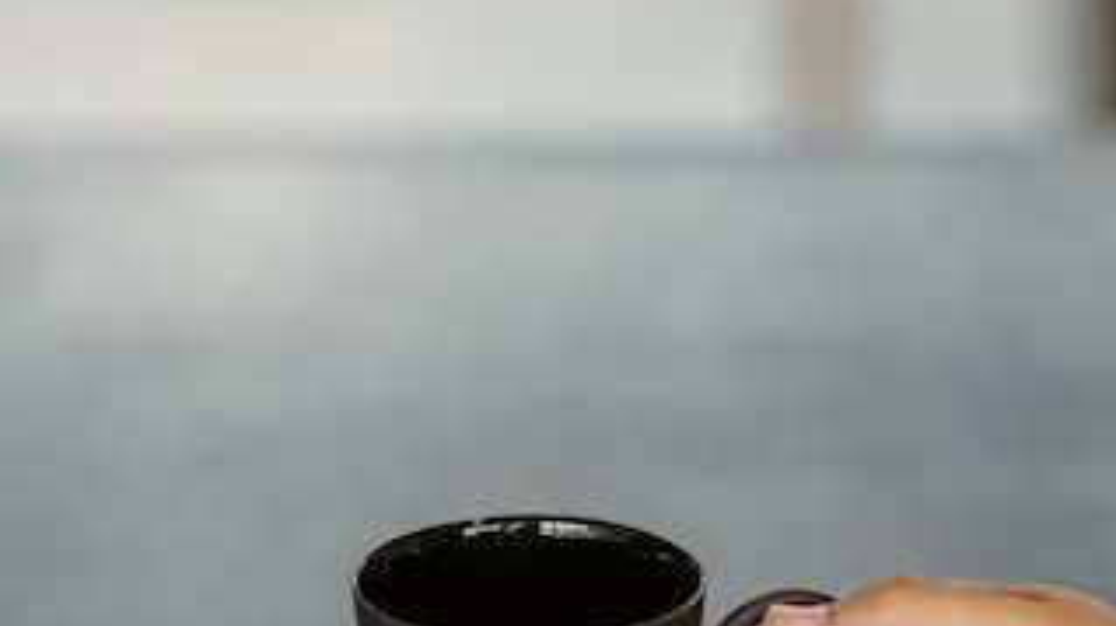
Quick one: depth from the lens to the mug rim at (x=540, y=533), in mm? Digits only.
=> 1196
